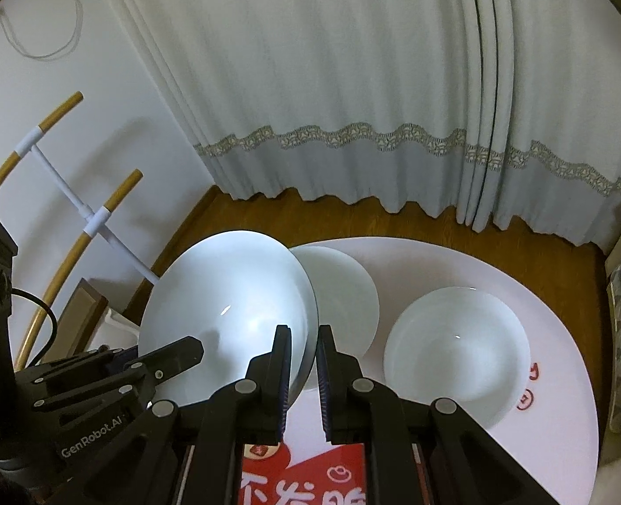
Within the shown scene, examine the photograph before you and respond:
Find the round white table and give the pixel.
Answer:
(540, 326)

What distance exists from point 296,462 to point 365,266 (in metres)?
0.211

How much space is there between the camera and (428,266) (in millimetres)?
269

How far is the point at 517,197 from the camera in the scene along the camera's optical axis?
2.732 feet

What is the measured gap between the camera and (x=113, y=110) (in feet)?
3.228

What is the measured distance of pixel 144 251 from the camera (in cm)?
137.5

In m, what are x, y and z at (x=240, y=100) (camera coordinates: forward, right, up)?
(1.023, -0.297, 0.668)

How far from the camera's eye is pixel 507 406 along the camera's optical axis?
12.2 centimetres

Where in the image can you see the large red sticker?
(301, 502)

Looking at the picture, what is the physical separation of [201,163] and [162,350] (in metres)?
1.728

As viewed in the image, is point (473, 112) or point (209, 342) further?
point (473, 112)

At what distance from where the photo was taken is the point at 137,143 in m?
1.183

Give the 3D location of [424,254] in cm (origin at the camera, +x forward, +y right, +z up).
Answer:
(27.8, 12.5, -0.2)

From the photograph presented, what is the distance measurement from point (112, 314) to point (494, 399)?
1.219 m

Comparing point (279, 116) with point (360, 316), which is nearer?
point (360, 316)

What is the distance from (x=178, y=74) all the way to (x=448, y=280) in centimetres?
133.0

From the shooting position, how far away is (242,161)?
136.3 centimetres

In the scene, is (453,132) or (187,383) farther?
(453,132)

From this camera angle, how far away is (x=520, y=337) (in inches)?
5.71
